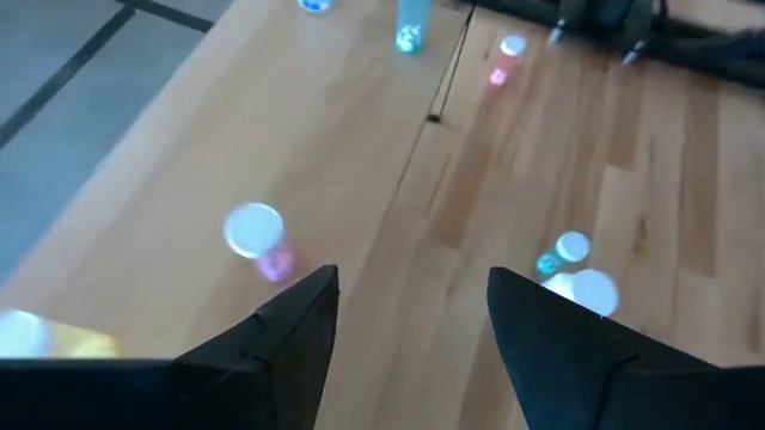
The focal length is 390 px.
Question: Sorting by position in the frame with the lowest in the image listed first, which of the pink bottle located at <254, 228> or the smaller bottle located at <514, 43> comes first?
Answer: the pink bottle

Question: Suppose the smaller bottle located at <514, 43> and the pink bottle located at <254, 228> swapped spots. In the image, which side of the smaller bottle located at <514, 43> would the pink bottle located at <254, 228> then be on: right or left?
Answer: right

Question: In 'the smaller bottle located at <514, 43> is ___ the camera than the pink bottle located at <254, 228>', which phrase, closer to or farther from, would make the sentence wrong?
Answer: closer to

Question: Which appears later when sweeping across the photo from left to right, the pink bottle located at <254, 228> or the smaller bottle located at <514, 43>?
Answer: the smaller bottle

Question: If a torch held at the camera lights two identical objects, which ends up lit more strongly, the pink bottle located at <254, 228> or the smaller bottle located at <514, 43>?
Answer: the pink bottle

